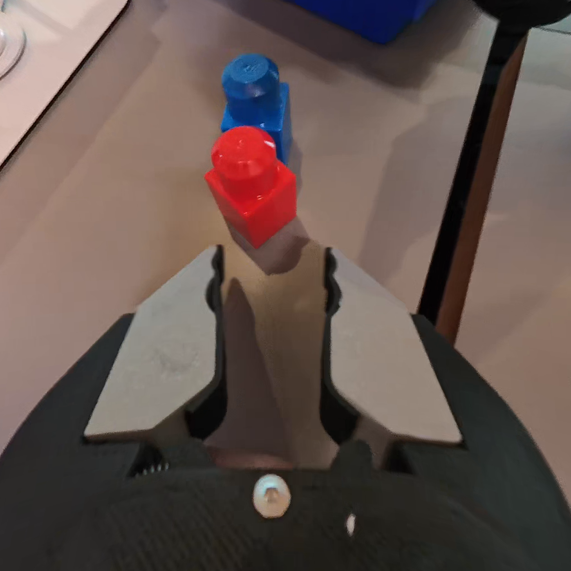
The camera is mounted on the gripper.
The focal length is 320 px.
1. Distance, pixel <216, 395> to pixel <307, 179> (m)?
approx. 0.148 metres
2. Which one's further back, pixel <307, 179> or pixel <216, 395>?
pixel <307, 179>
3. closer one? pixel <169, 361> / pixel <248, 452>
pixel <169, 361>
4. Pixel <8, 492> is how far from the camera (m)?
approx. 0.053 metres
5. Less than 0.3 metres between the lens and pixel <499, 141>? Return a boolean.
true
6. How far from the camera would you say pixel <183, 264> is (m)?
approx. 0.175 metres
